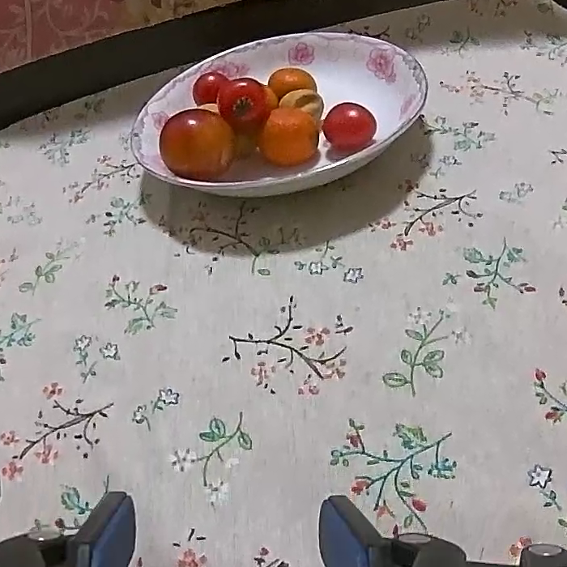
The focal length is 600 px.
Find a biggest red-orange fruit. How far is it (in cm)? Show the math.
Position in the image: (197, 142)
Edges: (158, 139), (234, 149)
Span in pixels = sqrt((234 - 158)**2 + (149 - 139)**2) = 77 px
Physical span ~ 4.2 cm
Depth = focal length * physical span / span in pixels = 600 * 4.2 / 77 = 32.7 cm
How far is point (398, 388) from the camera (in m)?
0.24
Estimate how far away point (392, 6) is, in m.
0.39
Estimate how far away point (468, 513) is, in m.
0.20
